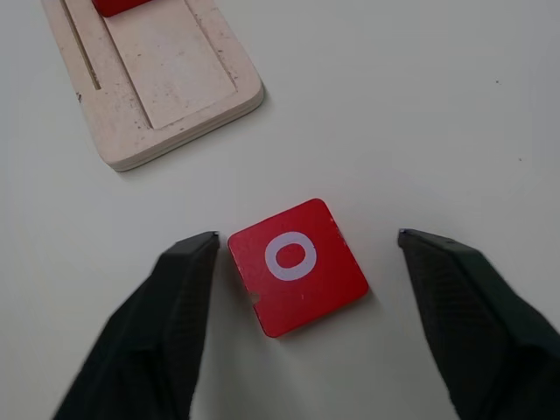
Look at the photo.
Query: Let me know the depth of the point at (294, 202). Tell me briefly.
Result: The camera is separated from the point at (294, 202) by 10.9 centimeters.
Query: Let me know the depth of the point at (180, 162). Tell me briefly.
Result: The camera is separated from the point at (180, 162) by 11.4 centimeters.
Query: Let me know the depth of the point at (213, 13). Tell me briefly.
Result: The camera is separated from the point at (213, 13) by 12.8 centimeters.
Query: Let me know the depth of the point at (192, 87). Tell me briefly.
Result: The camera is separated from the point at (192, 87) by 11.9 centimeters.
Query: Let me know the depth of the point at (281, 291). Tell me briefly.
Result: The camera is separated from the point at (281, 291) by 9.3 centimeters.
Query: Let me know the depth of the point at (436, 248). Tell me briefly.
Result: The camera is separated from the point at (436, 248) by 8.3 centimeters.
